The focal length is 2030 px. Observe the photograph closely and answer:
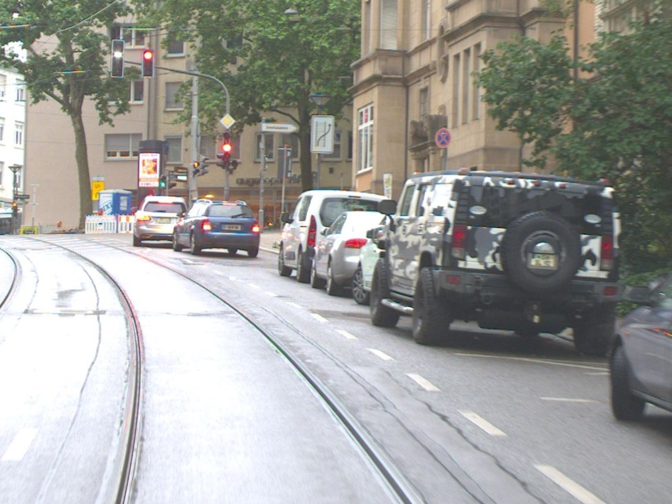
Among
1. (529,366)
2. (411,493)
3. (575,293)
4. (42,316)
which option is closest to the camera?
(411,493)

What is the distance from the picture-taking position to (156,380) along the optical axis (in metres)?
16.3

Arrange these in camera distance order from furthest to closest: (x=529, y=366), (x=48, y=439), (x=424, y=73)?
1. (x=424, y=73)
2. (x=529, y=366)
3. (x=48, y=439)

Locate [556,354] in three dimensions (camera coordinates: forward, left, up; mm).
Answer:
(21233, -2293, -1064)

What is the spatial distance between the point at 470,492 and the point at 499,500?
253 millimetres

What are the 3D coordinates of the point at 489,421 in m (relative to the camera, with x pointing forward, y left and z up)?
(14.15, -1.06, -1.17)

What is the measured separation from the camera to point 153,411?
13.9m

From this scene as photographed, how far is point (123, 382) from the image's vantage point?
16.0m

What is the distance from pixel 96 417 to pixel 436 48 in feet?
166

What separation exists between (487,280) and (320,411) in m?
7.61

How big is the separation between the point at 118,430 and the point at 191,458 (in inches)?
55.3

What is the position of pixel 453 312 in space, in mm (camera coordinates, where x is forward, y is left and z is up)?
(22003, -1271, -652)

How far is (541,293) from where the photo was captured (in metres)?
21.6

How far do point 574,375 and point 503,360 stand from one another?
1.18 metres

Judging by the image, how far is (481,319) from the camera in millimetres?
22146

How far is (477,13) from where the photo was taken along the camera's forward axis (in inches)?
2135

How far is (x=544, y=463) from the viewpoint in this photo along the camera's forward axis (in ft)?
39.6

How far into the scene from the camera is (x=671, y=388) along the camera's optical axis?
1364 centimetres

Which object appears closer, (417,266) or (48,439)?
(48,439)

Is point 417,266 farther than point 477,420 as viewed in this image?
Yes

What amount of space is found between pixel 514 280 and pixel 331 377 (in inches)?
198

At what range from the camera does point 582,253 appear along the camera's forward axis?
21296 millimetres
